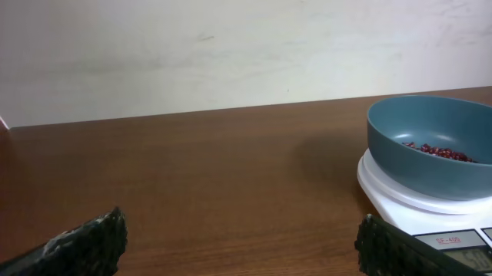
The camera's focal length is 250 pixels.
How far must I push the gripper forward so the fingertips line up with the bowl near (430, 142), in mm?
About 248 mm
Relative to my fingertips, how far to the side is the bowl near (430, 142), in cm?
Right by 26.6 cm
